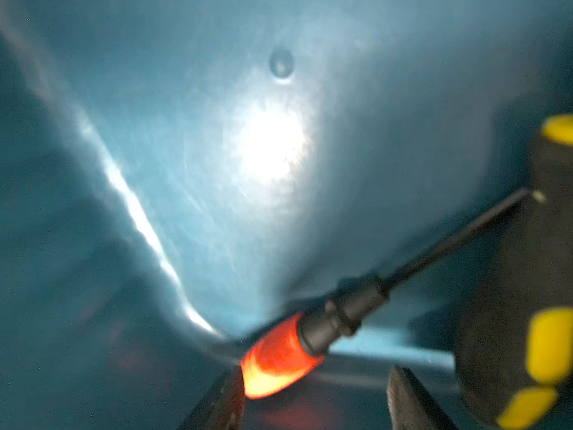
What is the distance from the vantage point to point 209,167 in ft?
0.329

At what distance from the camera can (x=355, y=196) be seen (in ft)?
0.291

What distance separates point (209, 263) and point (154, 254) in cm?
2.3

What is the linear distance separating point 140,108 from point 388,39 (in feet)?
0.256

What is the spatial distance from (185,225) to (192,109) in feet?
0.147

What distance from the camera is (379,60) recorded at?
71 mm

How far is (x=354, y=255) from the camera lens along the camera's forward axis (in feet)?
0.325

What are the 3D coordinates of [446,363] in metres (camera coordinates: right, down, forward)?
(0.061, 0.053, 0.098)

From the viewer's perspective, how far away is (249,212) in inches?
4.09

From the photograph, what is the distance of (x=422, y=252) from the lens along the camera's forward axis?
0.089 meters

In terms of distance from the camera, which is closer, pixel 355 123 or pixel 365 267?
pixel 355 123

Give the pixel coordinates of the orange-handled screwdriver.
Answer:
[282, 359]

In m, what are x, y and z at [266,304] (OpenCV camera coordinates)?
(-0.008, 0.037, 0.123)

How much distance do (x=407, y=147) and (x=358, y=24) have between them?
0.106 ft

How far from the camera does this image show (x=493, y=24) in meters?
0.061

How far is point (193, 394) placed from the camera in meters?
0.121

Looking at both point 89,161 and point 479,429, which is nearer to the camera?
point 479,429

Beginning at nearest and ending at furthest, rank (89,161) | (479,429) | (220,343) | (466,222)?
1. (479,429)
2. (466,222)
3. (89,161)
4. (220,343)
